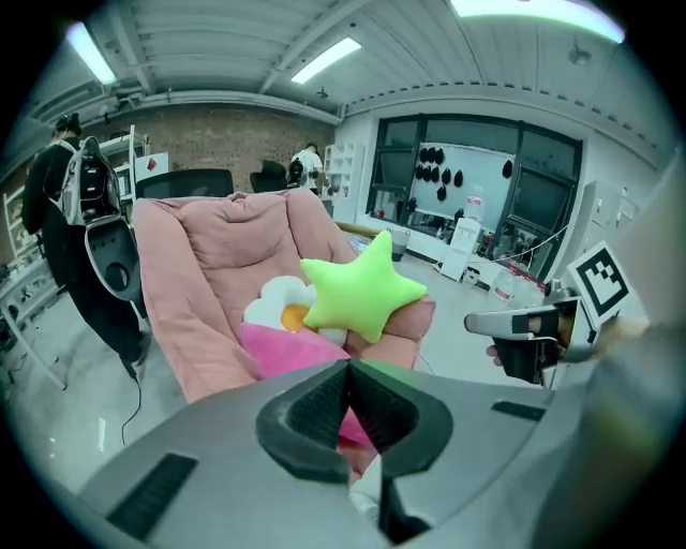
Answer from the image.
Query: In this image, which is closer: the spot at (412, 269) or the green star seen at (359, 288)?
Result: the green star seen at (359, 288)
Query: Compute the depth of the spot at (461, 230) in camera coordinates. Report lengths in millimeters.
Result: 1867 mm
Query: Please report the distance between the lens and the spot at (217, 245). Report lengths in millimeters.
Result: 380 mm
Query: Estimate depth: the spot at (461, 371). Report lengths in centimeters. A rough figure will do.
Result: 93 cm
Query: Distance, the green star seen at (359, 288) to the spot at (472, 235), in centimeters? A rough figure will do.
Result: 216 cm
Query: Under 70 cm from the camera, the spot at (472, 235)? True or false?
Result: false
